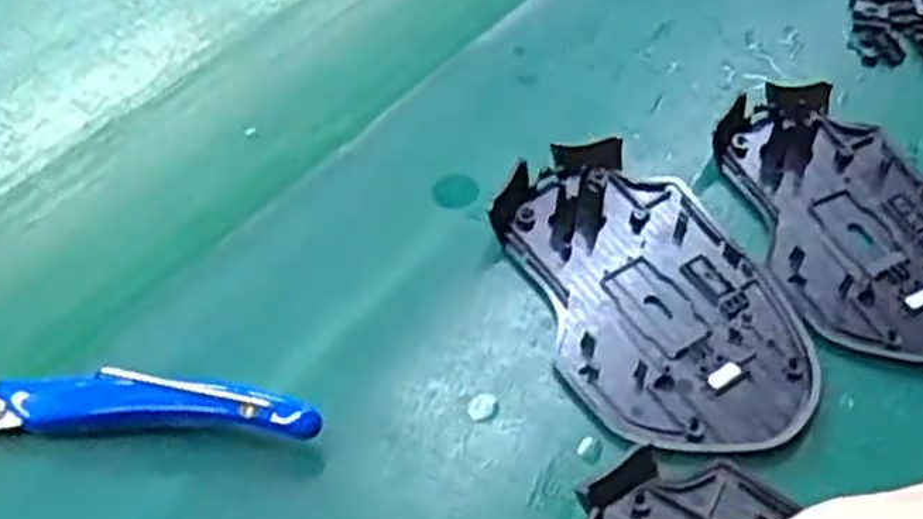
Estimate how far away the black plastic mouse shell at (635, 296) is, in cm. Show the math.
Opposite edges: (517, 163), (786, 445)
Physical span ~ 12.2 cm
Apparent span = sqrt((786 - 517)**2 + (445 - 163)**2) = 390 px
Focal length ~ 980 px
Distance = focal length * physical span / apparent span = 980 * 12.2 / 390 = 30.7 cm
